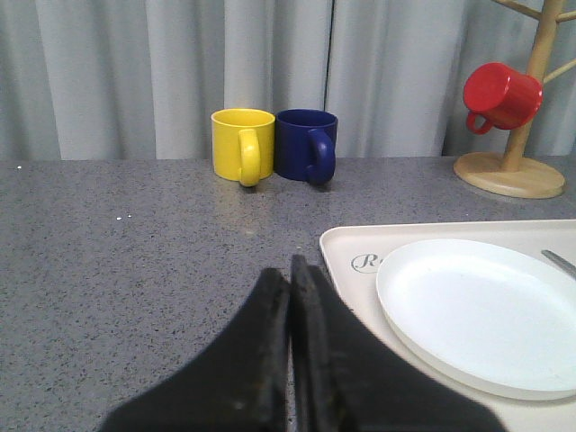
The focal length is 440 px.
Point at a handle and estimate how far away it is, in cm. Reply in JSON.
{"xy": [319, 173], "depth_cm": 58.9}
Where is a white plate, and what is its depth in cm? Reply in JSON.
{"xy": [482, 310], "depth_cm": 38.8}
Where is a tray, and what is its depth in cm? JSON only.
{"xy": [353, 249], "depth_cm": 47.0}
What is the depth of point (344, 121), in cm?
68.9
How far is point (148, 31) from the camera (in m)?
0.59
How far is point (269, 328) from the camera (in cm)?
8.5
